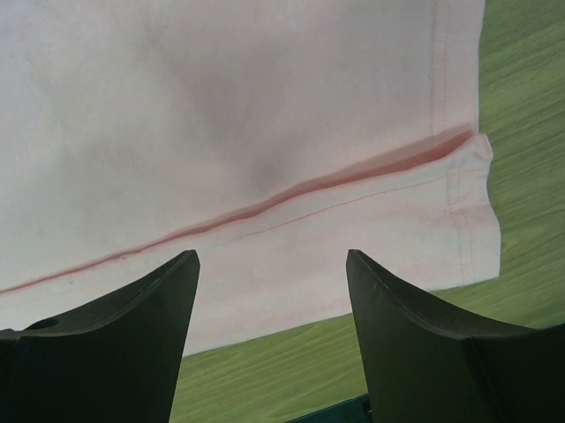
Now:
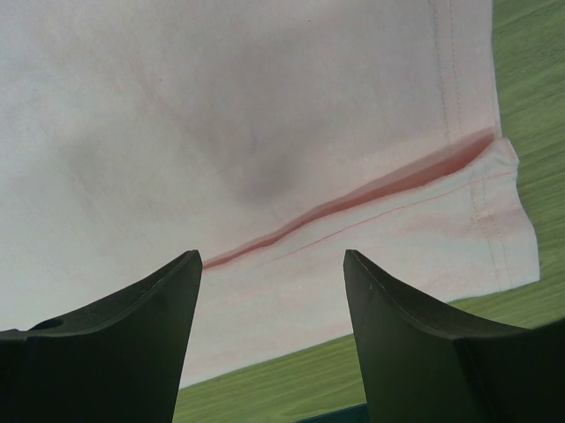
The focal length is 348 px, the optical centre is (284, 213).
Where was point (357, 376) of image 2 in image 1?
[341, 371]
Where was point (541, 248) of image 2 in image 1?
[503, 234]
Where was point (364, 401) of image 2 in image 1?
[351, 396]
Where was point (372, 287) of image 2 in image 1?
on the gripper
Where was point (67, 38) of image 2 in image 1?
[28, 48]
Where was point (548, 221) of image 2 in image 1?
[506, 203]
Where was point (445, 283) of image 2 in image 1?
[415, 270]
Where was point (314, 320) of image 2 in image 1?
[292, 315]
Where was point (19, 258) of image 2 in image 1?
out of view
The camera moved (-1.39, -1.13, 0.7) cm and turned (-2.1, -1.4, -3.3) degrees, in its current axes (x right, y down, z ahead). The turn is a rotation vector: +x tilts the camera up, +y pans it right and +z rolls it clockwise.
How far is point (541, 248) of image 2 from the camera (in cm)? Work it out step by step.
Same point in image 1: (503, 234)
Lens distortion: small
Without the rotation = (503, 234) rotated by (2.1, 1.4, 3.3) degrees = (513, 234)
Shift in x = 513 - 541 = -28 px
Pixels from centre = 513 - 284 = 229 px
Depth = (focal length × move right - pixels from centre × move ahead) / shift = (348 × (-1.39) - 229 × 0.7) / (-28) = (-483.72 - 160.3) / (-28) = -644.02 / (-28) = 23.0 cm
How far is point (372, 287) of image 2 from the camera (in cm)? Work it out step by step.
Same point in image 1: it moves with the camera, so can't triangulate
Estimated depth ≈ 10.3 cm
